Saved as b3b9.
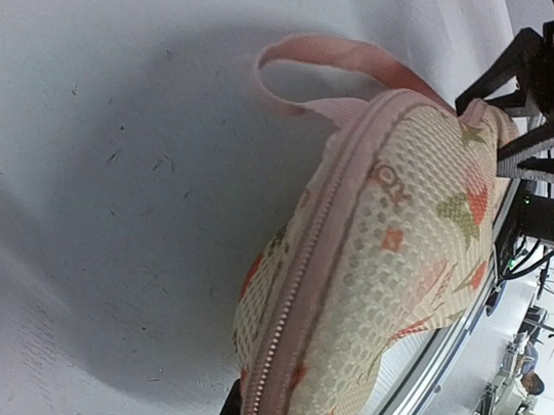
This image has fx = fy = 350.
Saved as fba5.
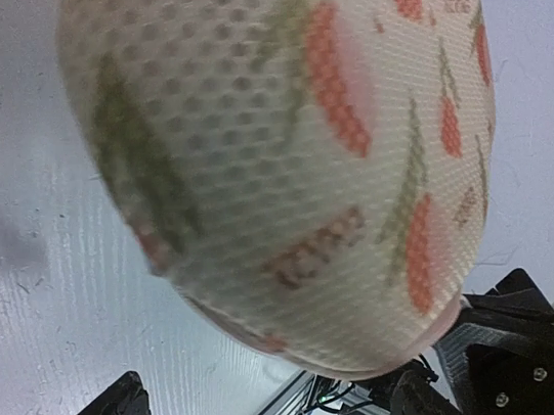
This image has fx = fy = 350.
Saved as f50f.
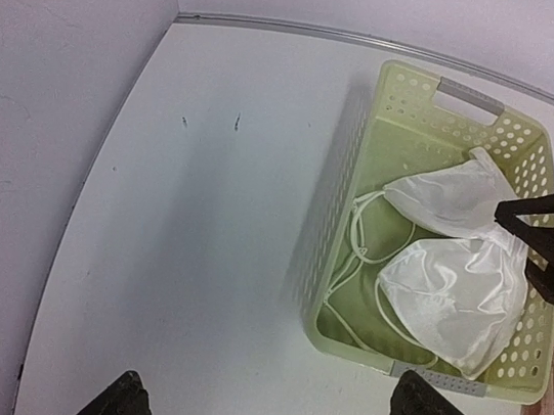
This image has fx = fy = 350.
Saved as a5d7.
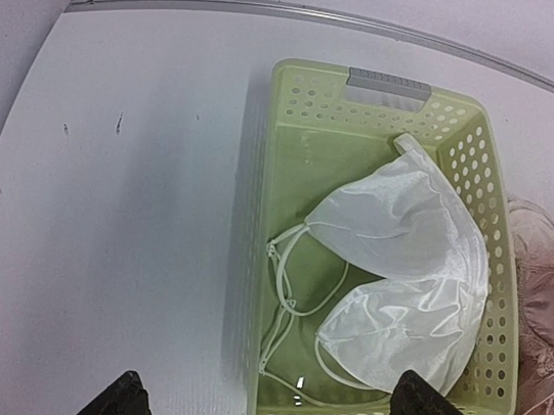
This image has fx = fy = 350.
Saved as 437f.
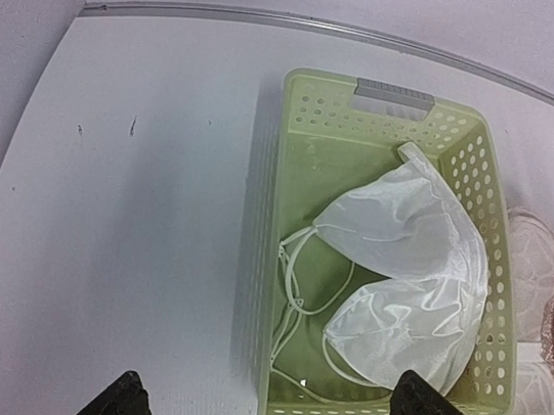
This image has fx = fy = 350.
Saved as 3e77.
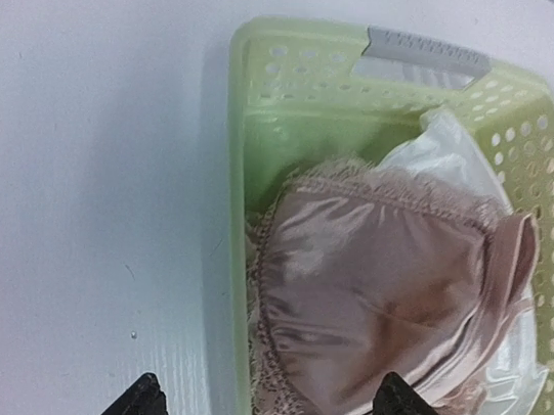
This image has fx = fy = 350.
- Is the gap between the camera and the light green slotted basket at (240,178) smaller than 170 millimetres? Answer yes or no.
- yes
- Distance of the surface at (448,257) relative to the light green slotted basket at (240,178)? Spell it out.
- one hundred fourteen millimetres
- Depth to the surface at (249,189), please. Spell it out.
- two hundred thirteen millimetres
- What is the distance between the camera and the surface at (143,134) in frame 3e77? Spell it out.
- two hundred seven millimetres
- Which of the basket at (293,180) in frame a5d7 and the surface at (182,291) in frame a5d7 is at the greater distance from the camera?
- the basket at (293,180) in frame a5d7
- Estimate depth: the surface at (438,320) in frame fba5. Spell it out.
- ninety-two millimetres
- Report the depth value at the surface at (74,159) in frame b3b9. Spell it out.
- one hundred eleven millimetres
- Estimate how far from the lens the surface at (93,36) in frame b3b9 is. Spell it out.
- one hundred five millimetres
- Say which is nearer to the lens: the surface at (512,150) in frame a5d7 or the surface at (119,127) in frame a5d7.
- the surface at (119,127) in frame a5d7
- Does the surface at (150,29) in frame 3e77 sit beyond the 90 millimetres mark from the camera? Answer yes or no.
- yes
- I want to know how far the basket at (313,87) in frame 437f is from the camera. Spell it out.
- two hundred ninety-seven millimetres
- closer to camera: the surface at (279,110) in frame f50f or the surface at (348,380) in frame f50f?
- the surface at (348,380) in frame f50f
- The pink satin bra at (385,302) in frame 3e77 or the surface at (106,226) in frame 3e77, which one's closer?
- the pink satin bra at (385,302) in frame 3e77
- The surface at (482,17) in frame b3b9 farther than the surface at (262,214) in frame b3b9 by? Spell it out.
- one hundred twenty-nine millimetres
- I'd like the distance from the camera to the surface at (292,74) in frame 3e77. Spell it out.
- one hundred seventy-five millimetres
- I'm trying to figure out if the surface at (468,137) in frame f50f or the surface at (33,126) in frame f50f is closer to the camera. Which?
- the surface at (33,126) in frame f50f
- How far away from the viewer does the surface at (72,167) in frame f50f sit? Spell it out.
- three hundred thirty-seven millimetres
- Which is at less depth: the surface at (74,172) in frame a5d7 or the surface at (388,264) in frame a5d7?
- the surface at (388,264) in frame a5d7
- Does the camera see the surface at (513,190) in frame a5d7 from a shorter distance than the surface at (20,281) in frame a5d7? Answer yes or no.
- no
